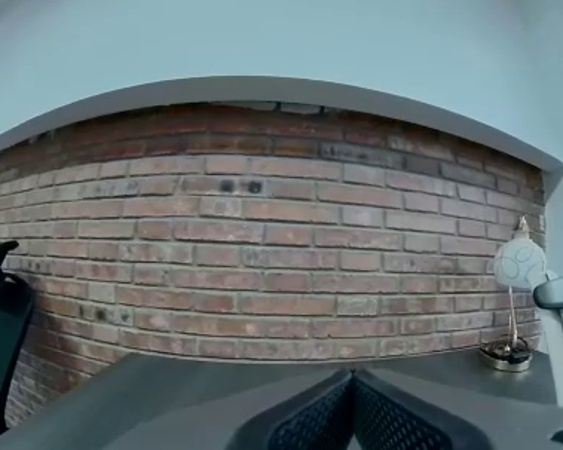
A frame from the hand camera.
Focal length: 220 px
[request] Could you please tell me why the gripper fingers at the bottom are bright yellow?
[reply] The gripper fingers are actually black, not bright yellow.
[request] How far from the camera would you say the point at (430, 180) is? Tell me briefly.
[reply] 55.3 centimetres from the camera.
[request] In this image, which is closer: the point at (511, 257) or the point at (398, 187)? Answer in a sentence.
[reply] It's the point at (511, 257).
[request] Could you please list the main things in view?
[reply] Brick wall, grey table, black gripper fingers, white round object on a stand
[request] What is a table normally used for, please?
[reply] Placing or working on things
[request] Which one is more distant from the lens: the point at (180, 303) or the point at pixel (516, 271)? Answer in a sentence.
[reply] That would be the point at (180, 303).
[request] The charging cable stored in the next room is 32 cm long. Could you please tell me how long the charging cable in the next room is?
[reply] 32 cm
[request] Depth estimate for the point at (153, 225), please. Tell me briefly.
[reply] Approximately 60.4 centimetres.
